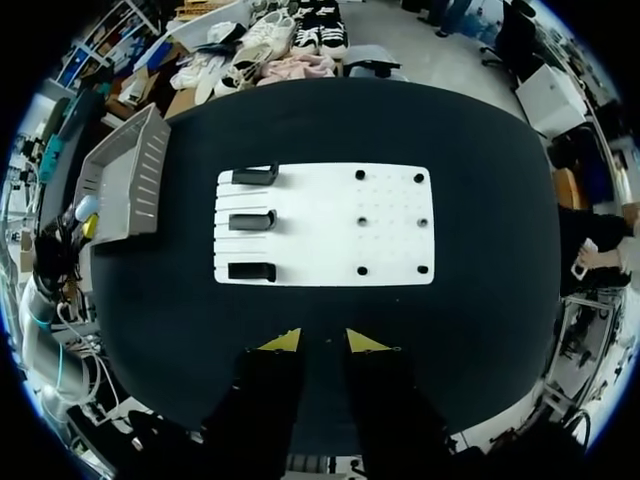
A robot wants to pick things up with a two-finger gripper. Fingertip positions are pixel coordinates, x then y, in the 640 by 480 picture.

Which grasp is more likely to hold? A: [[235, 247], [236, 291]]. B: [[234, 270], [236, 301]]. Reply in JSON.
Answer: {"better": "A", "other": "finger_hits_object"}

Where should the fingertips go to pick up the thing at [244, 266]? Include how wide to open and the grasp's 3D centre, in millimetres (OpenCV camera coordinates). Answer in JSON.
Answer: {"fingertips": [[255, 254], [255, 286]], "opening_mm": 41, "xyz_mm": [-88, 24, 258]}

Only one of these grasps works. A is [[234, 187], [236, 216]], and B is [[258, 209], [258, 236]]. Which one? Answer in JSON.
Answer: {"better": "B", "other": "finger_hits_object"}

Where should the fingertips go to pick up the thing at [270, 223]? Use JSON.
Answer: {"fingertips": [[257, 207], [257, 239]]}

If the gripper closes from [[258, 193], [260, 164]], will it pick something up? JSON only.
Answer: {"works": true}

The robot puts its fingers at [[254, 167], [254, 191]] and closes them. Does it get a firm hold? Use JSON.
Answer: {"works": true}

